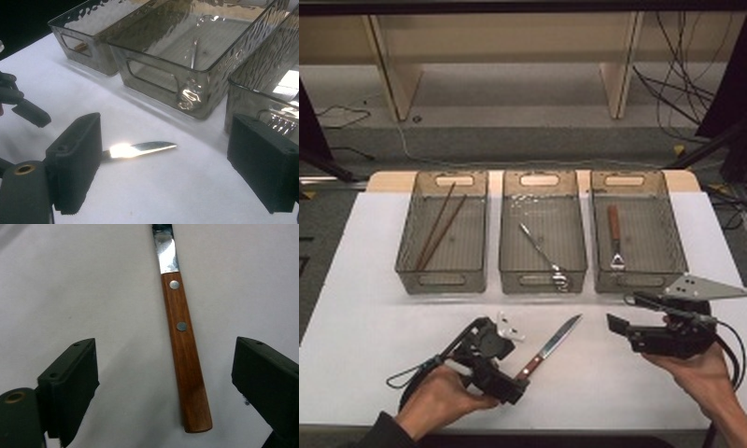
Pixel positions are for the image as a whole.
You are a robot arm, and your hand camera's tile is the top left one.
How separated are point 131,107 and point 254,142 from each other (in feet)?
0.734

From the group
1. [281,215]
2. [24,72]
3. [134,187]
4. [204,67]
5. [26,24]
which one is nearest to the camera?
[281,215]

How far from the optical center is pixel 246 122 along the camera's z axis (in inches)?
3.48

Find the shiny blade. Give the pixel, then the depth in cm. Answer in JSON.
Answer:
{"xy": [140, 149], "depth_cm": 24.1}

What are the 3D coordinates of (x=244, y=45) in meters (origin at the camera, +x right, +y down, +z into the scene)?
(0.113, -0.079, 0.242)

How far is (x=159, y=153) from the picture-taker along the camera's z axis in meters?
0.233

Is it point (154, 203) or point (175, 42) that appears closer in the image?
point (154, 203)

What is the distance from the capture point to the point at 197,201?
7.54 inches

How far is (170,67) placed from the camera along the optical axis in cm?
22.1

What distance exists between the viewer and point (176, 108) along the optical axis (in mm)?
268

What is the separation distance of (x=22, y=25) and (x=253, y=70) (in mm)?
727

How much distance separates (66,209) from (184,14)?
1.299ft

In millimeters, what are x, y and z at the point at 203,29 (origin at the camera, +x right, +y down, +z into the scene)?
(105, -162, 398)

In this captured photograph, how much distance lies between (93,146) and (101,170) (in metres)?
0.159

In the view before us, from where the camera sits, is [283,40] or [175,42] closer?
[283,40]

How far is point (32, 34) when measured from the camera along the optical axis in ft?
2.216

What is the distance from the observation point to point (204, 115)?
0.246m

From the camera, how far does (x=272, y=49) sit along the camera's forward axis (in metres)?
0.237
